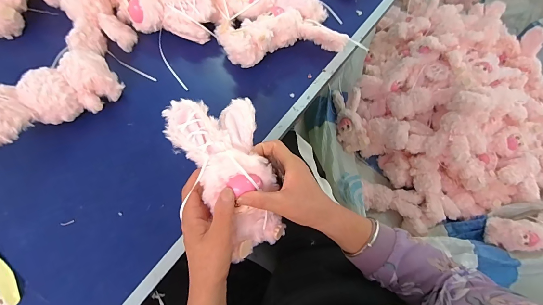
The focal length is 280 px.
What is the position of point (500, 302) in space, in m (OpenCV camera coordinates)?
(0.232, 0.152, 0.281)

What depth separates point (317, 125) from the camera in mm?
1001

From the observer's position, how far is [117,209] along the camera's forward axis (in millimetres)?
427

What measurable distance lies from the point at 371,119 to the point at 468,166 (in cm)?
33.1

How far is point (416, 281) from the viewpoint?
0.372m

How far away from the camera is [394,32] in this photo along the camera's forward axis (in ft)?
3.472

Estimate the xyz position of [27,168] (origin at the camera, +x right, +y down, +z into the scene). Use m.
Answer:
(-0.397, 0.025, 0.452)

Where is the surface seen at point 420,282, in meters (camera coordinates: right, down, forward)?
(0.199, 0.174, 0.372)

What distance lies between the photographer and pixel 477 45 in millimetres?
974

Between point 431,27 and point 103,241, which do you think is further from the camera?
point 431,27

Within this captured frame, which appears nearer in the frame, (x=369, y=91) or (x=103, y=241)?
(x=103, y=241)

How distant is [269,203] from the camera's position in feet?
1.116

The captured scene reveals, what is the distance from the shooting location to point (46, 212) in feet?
1.392

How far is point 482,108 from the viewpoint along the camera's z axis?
0.825 metres

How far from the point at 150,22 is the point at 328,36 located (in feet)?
1.084

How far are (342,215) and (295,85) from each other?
0.841 feet

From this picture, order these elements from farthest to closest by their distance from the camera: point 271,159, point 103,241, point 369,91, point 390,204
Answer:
point 369,91 > point 390,204 > point 103,241 > point 271,159

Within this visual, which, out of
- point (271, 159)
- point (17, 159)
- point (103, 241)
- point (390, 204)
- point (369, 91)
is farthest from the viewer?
point (369, 91)

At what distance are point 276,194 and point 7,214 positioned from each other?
416 millimetres

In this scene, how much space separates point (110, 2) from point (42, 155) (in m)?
0.328

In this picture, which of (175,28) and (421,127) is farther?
(421,127)

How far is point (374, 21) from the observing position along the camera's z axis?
0.570 m

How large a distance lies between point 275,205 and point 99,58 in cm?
38.3
